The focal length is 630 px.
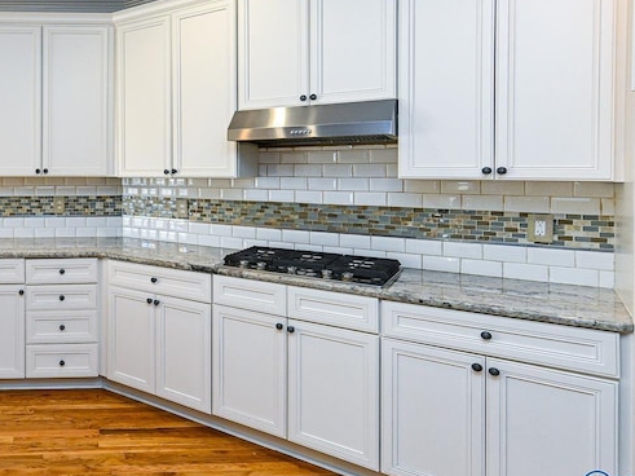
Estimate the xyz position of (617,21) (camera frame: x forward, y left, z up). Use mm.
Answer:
(2232, -1044, 754)

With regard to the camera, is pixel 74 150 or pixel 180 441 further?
pixel 74 150

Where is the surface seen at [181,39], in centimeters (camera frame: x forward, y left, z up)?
(353, 77, 113)

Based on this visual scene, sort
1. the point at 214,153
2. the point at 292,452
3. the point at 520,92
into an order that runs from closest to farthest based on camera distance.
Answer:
the point at 520,92 < the point at 292,452 < the point at 214,153

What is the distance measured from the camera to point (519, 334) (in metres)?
2.18

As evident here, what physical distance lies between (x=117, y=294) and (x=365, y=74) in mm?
1882

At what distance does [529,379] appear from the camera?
7.09 feet

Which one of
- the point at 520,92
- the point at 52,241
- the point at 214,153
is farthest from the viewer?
the point at 52,241

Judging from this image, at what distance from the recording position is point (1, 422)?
323 centimetres

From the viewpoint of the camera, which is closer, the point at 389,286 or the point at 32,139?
the point at 389,286

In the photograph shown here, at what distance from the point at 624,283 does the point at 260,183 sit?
1993 millimetres

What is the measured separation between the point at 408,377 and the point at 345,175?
1.22 m

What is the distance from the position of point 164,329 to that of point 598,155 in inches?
87.3

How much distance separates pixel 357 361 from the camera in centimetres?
258

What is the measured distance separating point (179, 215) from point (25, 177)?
1.13 m

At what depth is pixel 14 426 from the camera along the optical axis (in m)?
3.19

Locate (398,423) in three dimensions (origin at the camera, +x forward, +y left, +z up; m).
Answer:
(2.48, -0.32, -0.73)

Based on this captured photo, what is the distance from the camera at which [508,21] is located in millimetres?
2425

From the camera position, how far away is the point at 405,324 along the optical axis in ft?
8.01

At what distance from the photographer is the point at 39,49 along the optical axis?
387 cm

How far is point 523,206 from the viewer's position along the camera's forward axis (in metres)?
2.76

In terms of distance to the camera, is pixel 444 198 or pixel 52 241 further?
pixel 52 241

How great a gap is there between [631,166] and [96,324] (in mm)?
2925
